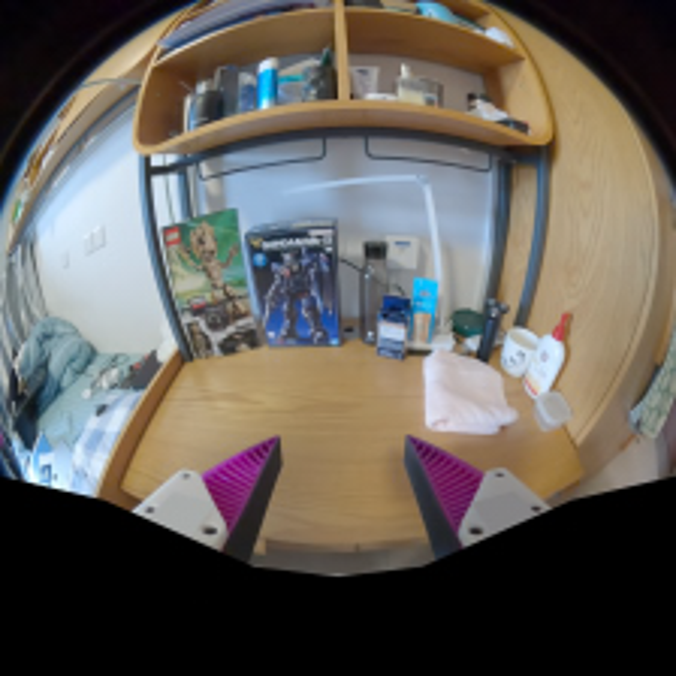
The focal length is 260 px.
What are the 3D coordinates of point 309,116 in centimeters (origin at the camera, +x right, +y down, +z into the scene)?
(-5.1, -38.8, 33.7)

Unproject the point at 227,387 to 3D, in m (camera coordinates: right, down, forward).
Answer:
(-0.255, 0.117, 0.564)

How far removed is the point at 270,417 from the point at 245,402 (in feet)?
0.238

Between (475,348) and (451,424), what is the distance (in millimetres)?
270

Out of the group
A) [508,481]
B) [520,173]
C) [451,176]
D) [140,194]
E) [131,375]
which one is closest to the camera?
[508,481]

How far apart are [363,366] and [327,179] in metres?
0.486

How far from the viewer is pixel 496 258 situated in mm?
651

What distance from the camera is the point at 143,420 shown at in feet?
1.470

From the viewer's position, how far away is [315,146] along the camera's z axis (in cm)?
54.8

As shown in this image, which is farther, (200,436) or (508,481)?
(200,436)

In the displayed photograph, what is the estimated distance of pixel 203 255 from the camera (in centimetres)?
53.7

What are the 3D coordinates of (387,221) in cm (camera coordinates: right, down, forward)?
(13.3, -31.1, 65.8)

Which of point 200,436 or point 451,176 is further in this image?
point 451,176

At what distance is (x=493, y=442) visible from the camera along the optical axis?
39.6cm

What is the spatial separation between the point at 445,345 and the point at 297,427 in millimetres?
407

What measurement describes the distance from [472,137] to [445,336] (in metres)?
0.507

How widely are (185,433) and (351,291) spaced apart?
22.87 inches

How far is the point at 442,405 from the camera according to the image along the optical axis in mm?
436

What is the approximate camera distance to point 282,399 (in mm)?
531

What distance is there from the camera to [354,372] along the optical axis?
0.593 metres

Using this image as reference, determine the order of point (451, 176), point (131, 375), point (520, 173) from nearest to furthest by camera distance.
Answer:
point (520, 173) < point (451, 176) < point (131, 375)

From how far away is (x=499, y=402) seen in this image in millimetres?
448

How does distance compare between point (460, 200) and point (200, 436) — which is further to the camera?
point (460, 200)
